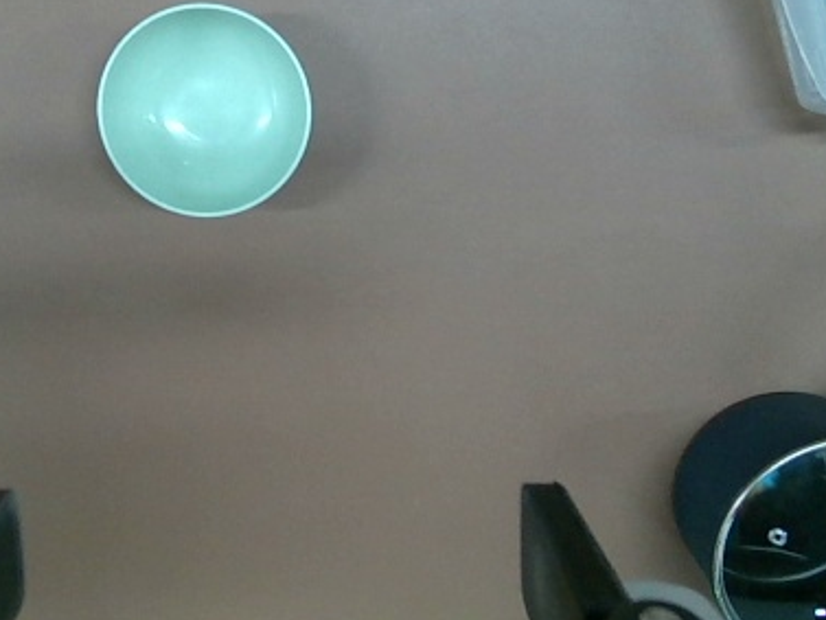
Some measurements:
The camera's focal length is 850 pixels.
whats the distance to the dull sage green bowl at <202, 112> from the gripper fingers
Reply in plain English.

0.433m in a straight line.

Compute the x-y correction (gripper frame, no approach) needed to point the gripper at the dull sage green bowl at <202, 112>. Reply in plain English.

The gripper should go 0.071m left and 0.062m up.

